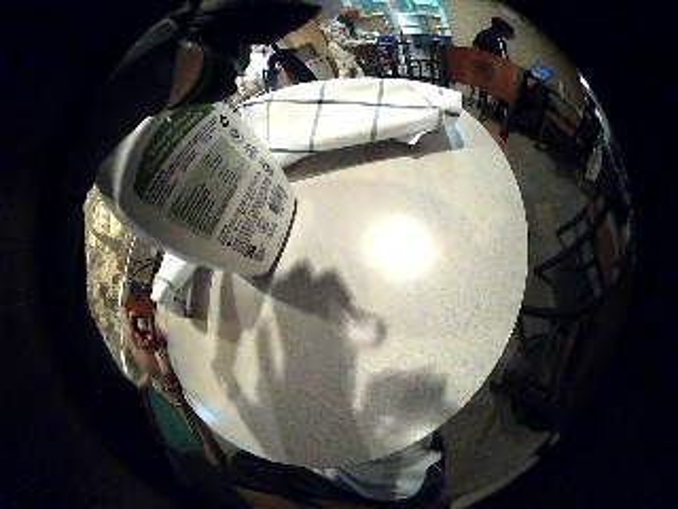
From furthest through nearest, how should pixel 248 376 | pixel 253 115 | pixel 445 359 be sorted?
pixel 253 115, pixel 248 376, pixel 445 359

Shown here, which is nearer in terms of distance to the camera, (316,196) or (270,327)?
(270,327)

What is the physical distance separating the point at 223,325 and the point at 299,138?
203mm

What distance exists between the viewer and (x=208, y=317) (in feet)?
0.462

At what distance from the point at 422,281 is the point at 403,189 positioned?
2.83 inches

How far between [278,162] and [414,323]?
19.1cm

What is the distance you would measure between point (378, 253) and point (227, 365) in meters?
0.177

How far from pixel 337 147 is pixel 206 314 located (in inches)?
9.39

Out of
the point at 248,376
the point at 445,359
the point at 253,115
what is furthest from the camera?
the point at 253,115

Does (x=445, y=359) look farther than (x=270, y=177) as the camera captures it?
No

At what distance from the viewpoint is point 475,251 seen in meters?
0.083

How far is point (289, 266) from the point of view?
5.01 inches

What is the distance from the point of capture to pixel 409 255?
0.320ft

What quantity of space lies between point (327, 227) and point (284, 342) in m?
0.094

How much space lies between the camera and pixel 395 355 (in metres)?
0.077

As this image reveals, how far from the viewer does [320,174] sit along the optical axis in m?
0.159

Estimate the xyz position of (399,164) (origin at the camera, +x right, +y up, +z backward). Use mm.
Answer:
(50, 73, -131)

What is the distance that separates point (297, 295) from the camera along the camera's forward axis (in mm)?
114

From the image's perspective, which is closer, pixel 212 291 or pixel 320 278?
pixel 320 278

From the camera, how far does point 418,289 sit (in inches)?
3.46

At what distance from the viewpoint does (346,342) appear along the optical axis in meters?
0.089

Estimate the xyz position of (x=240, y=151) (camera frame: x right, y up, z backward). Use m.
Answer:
(-0.071, 0.064, -0.087)

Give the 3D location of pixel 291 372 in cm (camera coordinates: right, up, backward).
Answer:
(-3.7, -9.0, -9.1)
